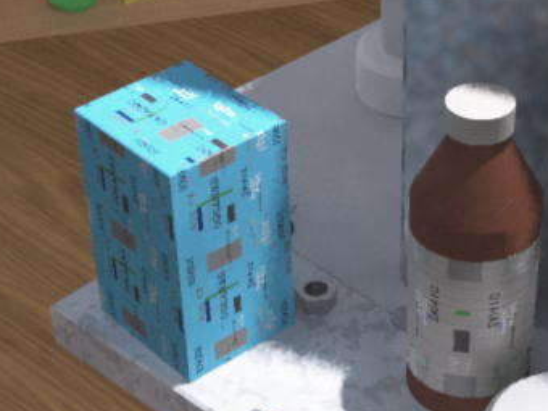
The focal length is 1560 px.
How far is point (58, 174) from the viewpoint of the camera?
239.3 centimetres

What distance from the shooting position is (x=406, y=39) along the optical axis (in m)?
0.744

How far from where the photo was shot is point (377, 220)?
87.4 centimetres

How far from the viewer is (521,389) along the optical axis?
0.704 meters

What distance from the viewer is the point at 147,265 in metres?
0.754

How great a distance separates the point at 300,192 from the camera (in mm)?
899

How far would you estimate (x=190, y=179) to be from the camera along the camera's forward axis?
0.708m

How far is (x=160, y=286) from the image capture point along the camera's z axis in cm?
75.2
